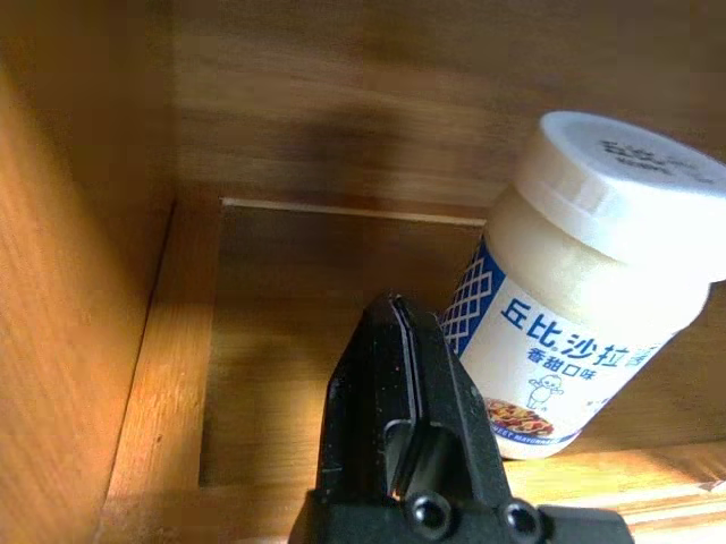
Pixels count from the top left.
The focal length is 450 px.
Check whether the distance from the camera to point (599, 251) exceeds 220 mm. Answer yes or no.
no
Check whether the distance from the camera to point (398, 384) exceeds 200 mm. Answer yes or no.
no
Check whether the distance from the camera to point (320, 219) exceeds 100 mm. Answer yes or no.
yes
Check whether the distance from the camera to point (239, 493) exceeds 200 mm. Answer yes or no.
no
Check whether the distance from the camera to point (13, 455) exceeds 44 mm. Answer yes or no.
yes
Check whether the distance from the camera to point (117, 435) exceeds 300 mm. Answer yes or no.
no
